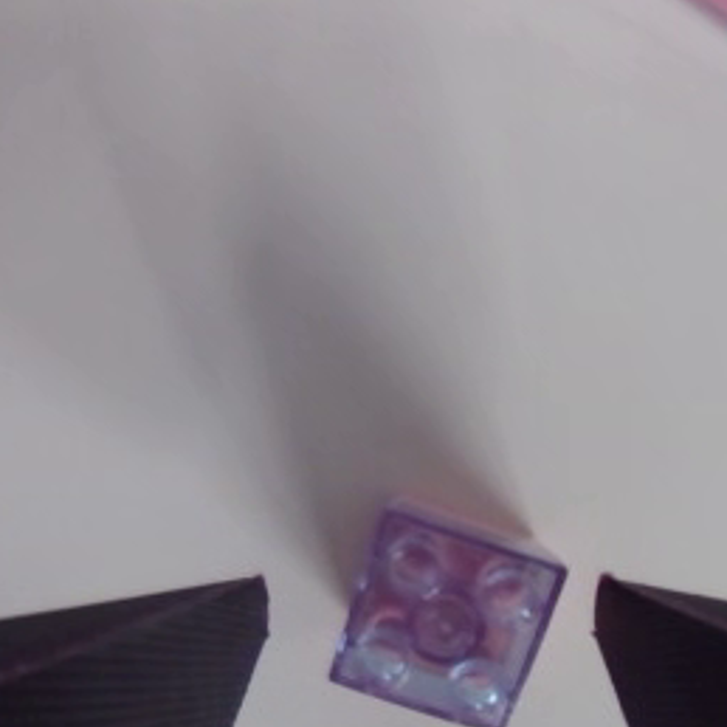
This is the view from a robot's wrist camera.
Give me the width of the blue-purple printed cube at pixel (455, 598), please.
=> 3.0 cm.
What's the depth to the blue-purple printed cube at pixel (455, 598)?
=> 9.9 cm.
